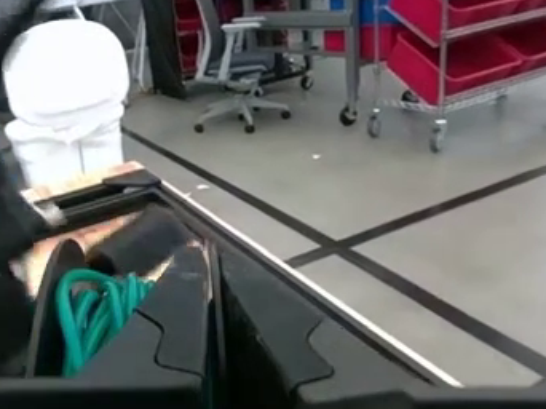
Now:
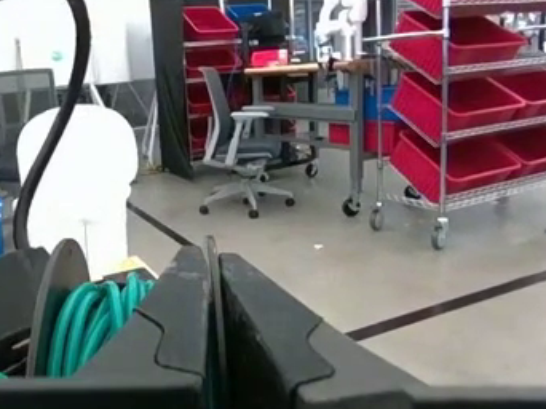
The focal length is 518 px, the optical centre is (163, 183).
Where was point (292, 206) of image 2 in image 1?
[288, 119]
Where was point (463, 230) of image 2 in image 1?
[462, 131]
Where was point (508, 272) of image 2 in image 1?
[506, 169]
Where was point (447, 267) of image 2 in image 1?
[445, 168]
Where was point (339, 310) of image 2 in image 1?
[337, 217]
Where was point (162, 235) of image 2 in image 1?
[157, 156]
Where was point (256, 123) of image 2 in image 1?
[248, 35]
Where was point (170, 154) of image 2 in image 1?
[161, 74]
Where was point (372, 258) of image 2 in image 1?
[371, 164]
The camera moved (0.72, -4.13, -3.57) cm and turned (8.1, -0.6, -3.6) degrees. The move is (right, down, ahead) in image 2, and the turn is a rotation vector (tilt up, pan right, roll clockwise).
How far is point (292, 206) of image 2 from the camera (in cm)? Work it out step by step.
Same point in image 1: (288, 119)
Lens distortion: small
Without the rotation = (288, 119) rotated by (-8.1, 0.6, 3.6) degrees = (294, 201)
Parallax in y = 201 - 206 = -5 px, too small to triangulate
Depth ~ 364.6 cm
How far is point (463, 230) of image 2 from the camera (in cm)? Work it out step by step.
Same point in image 1: (462, 131)
Lens distortion: small
Without the rotation = (462, 131) rotated by (-8.1, 0.6, 3.6) degrees = (469, 223)
Parallax in y = 223 - 230 = -7 px, too small to triangulate
Depth ~ 290.1 cm
